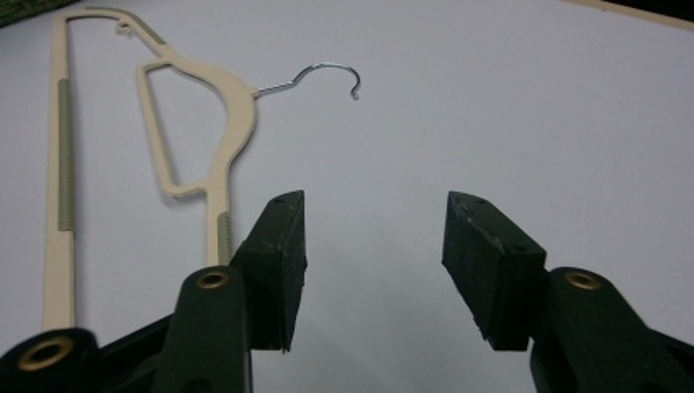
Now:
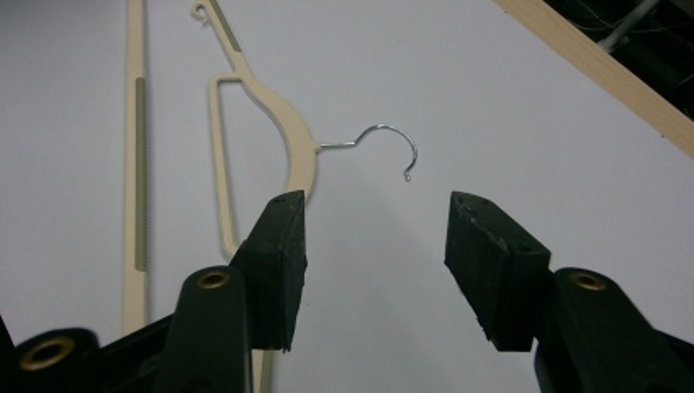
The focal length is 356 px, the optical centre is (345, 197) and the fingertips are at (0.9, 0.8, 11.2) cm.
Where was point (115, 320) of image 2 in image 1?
[39, 281]
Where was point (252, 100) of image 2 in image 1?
[183, 76]
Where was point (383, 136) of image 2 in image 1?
[323, 72]
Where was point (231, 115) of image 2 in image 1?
[162, 91]
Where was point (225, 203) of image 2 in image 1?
[162, 157]
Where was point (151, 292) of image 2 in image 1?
[79, 251]
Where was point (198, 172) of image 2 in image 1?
[131, 140]
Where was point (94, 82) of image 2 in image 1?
[15, 96]
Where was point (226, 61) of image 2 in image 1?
[152, 54]
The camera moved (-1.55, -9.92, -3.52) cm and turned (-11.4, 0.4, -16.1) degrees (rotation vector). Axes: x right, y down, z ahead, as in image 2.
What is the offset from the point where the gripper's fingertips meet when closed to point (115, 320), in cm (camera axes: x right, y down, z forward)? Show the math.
Same point in image 1: (39, 281)
Lens distortion: small
Without the rotation = (39, 281) rotated by (11.4, -0.4, 16.1) degrees = (34, 122)
Shift in y = 122 − 320 = -198 px
Pixels from centre = 122 − 197 = -75 px
Depth = (focal length × move down − pixels from centre × move ahead) / shift = (356 × (-9.92) − (-75) × (-3.52)) / (-198) = (-3531.52 − 264) / (-198) = -3795.52 / (-198) = 19.2 cm
Right of the camera ≈ -12.6 cm
Down from the camera ≈ 6.6 cm
From the fingertips = (right, down, depth) − fingertips = (-12.6, 6.6, 19.2) − (0.9, 0.8, 11.2) = (-13.5, 5.8, 8.0) cm
Would closing now pinch that exact spot? no
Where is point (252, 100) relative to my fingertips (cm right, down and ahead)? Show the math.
Same point in image 1: (183, 76)
Lens distortion: small
Without the rotation = (183, 76) rotated by (11.4, -0.4, 16.1) degrees = (217, -57)
Shift in y = -57 − 100 = -157 px
Pixels from centre = -57 − 197 = -254 px
Depth = (focal length × move down − pixels from centre × move ahead) / shift = (356 × (-9.92) − (-254) × (-3.52)) / (-157) = (-3531.52 − 894.08) / (-157) = -4425.6 / (-157) = 28.2 cm
Right of the camera = (x − centre x) × depth / focal length = (252 − 345) × 28.2 / 356 = -7.4 cm
Down from the camera = (y − centre y) × depth / focal length = (100 − 197) × 28.2 / 356 = -7.7 cm
From the fingertips = (right, down, depth) − fingertips = (-7.4, -7.7, 28.2) − (0.9, 0.8, 11.2) = (-8.3, -8.5, 17.0) cm
Would closing now pinch that exact spot? no
